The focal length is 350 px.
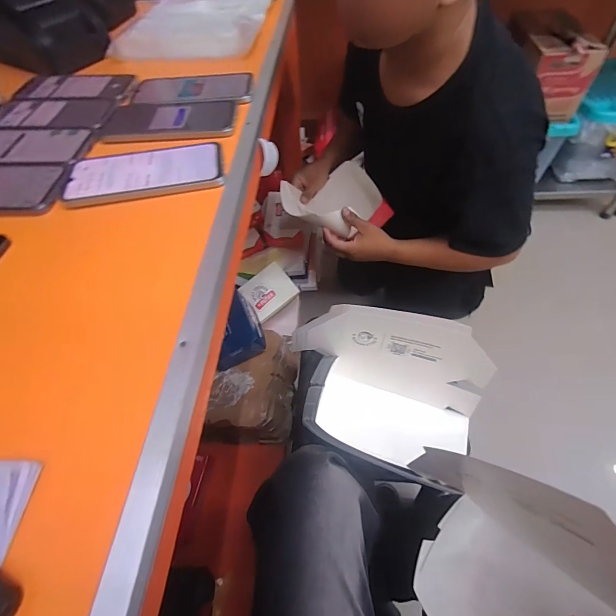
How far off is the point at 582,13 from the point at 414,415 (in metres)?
1.945

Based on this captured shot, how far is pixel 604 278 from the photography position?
1514 mm

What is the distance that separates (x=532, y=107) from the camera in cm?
54.4

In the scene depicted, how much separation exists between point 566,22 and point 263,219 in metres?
1.222

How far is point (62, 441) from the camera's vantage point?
315mm

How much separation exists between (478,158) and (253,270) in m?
0.663

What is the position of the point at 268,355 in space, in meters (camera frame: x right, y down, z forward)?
(-0.094, 0.114, 0.842)

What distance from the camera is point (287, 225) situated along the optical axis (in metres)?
1.013

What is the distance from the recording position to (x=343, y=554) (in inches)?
12.79

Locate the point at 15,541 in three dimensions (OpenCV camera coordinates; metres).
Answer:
(-0.166, 0.133, 0.203)

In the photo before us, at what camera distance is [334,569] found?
320 mm

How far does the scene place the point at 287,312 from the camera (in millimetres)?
984

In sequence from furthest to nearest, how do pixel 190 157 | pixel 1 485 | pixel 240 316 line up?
pixel 240 316
pixel 190 157
pixel 1 485

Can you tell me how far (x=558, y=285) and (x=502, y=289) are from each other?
214mm

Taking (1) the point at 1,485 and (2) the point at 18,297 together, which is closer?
(1) the point at 1,485

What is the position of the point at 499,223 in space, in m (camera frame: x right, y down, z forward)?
(0.320, -0.141, 0.590)

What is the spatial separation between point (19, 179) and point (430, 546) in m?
0.647

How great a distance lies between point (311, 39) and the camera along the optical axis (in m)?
1.395

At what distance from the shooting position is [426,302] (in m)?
1.251

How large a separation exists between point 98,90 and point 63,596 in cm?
60.1

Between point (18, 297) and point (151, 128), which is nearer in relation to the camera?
point (18, 297)

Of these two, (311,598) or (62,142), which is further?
(62,142)

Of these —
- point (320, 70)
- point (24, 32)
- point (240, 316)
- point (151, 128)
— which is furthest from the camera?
point (320, 70)
